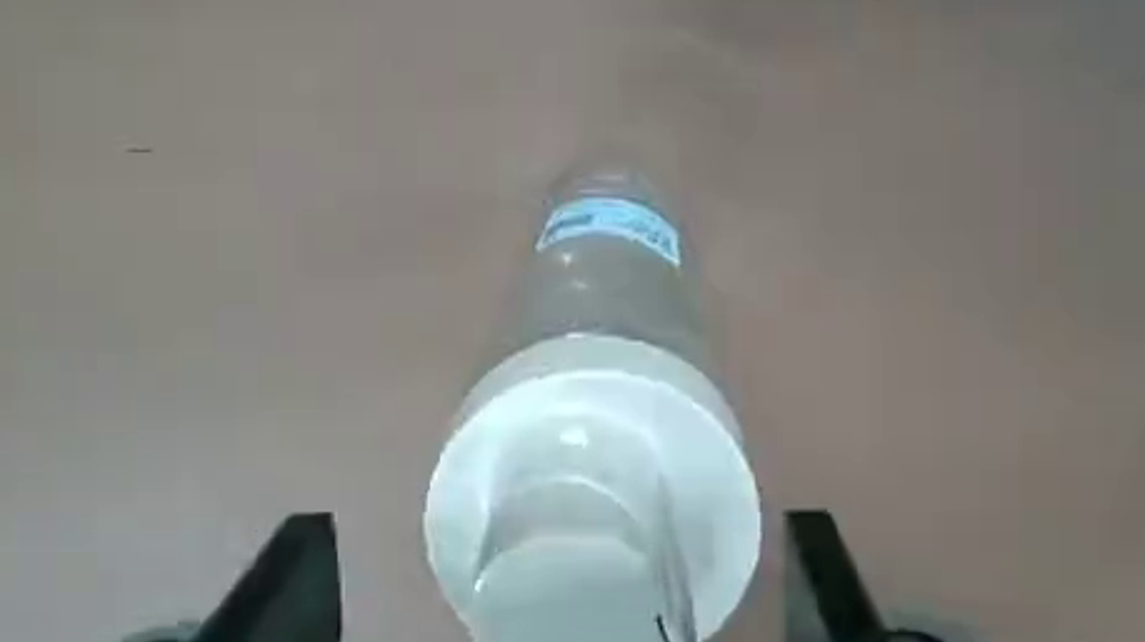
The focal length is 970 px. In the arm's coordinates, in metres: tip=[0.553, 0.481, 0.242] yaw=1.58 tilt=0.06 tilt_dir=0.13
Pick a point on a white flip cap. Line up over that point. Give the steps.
White flip cap: pixel (591, 558)
Going straight down, the gripper lands at: (567, 535)
Error right in the picture: about 0.005 m
Error up in the picture: about 0.008 m (measured in the arm's xy plane; from this camera angle, the point appears below the landing spot)
Picture right, in the arm's axes = (cos(yaw), sin(yaw)) = (cos(1.58), sin(1.58)) = (-0.009, 1.000)
Picture up, in the arm's axes = (-sin(yaw), cos(yaw)) = (-1.000, -0.009)
Move = error right * picture right + error up * picture up = 0.005 * (-0.009, 1.000) + 0.008 * (-1.000, -0.009) = (-0.008, 0.005) m
Goal = tip + move = (0.553, 0.481) + (-0.008, 0.005) = (0.545, 0.486) m
Length of the move = sqrt((-0.008)^2 + 0.005^2) = 0.009 m
Lined up to begin with (within 0.02 m)? 0.009 < 0.02, so yes
